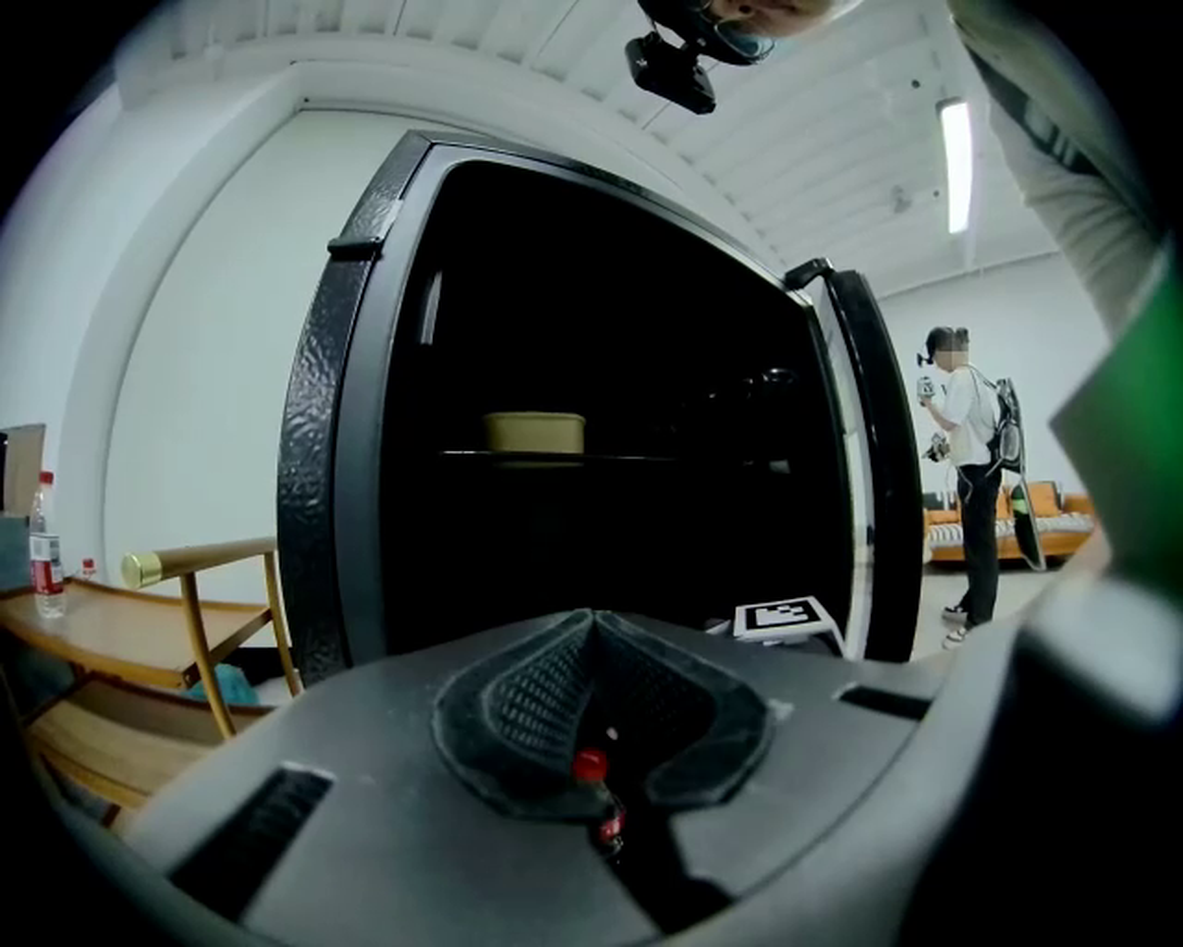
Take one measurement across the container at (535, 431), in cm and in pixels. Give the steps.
Actual size ~ 8.9 cm
Edge pixels: (487, 432), (583, 432)
Size in the image = 583 - 487 = 96 px
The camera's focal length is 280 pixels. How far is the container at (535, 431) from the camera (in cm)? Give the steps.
Depth = focal length * actual size / size in the image = 280 * 8.9 / 96 = 26.0 cm
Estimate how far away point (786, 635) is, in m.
0.14
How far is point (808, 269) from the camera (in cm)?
20.3
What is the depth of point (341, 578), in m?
0.06
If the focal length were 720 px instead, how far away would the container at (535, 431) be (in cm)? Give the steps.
Depth = focal length * actual size / size in the image = 720 * 8.9 / 96 = 66.8 cm
